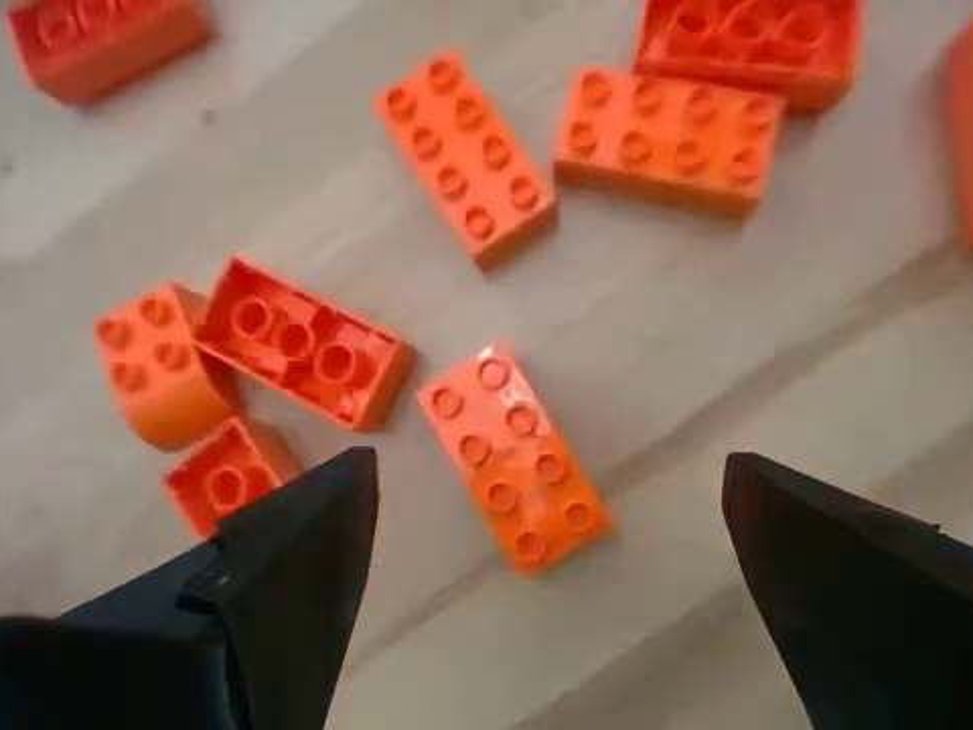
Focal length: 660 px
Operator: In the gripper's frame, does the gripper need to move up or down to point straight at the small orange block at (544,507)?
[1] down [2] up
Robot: [1] down
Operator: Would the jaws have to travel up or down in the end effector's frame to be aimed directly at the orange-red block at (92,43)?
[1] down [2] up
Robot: [2] up
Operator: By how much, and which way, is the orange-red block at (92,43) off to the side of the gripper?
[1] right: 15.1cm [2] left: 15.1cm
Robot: [2] left: 15.1cm
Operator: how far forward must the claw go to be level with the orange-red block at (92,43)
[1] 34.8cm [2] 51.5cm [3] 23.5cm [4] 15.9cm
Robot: [4] 15.9cm
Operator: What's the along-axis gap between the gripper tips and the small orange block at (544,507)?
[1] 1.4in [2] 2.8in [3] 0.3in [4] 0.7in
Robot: [2] 2.8in
